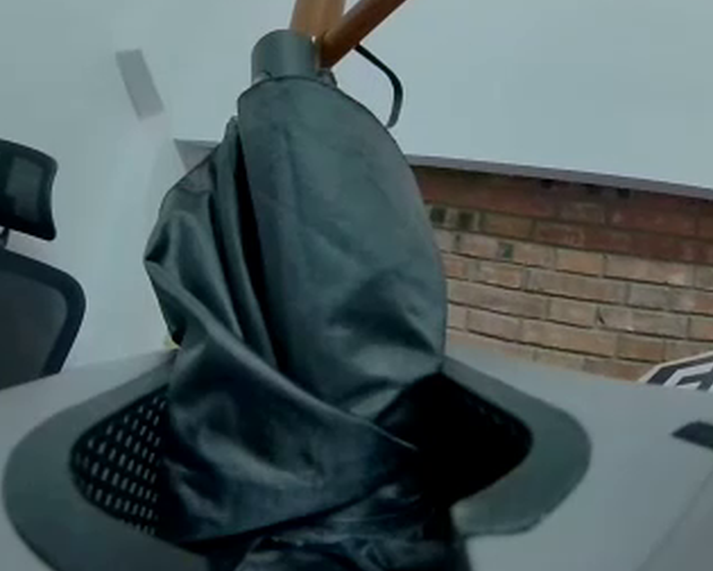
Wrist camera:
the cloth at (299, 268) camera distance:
3 in
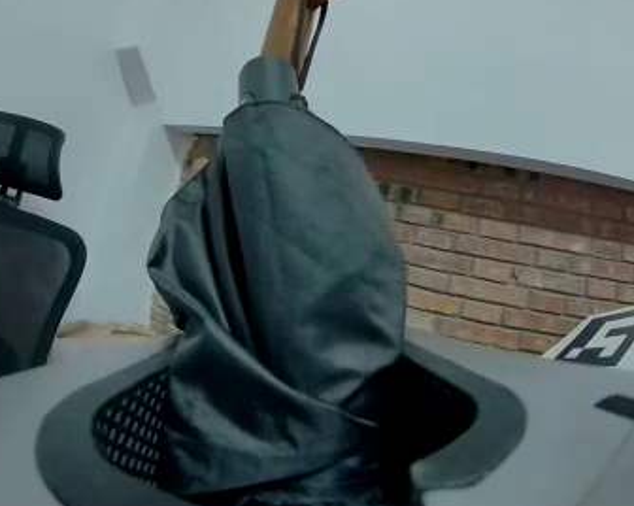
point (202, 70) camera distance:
34 in
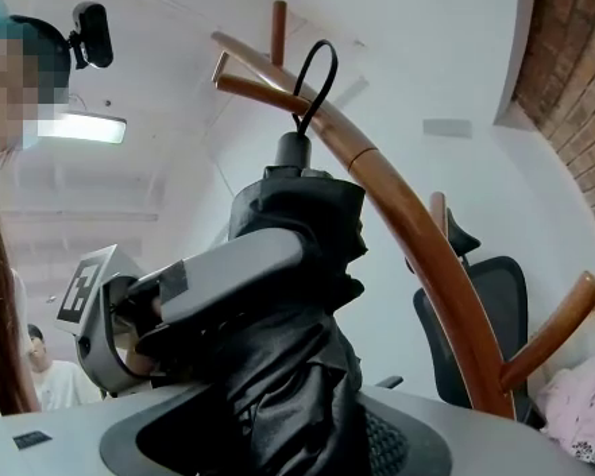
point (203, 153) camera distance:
77 in
